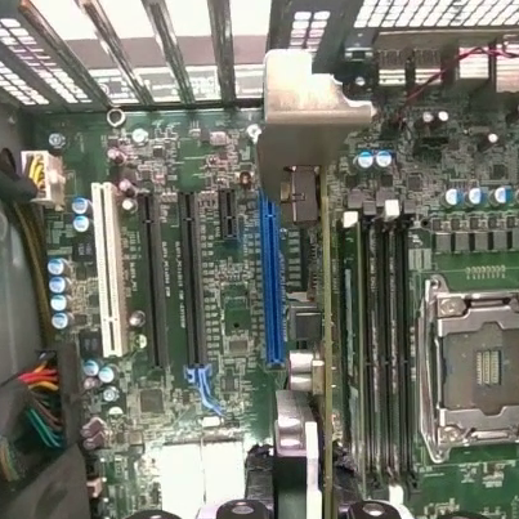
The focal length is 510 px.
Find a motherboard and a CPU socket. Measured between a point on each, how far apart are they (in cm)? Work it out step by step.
Motherboard: pixel (488, 389), depth: about 27.5 cm
CPU socket: pixel (486, 341), depth: about 27.3 cm
Difference in the image plane: about 2.6 cm
Depth difference = 27.5 - 27.3 = 0.2 cm
Total distance = sqrt(difference in the image plane^2 + depth difference^2) = sqrt(2.6^2 + 0.2^2) = 2.6 cm
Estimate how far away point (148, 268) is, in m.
0.262
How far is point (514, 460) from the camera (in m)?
0.283
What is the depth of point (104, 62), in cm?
20.3
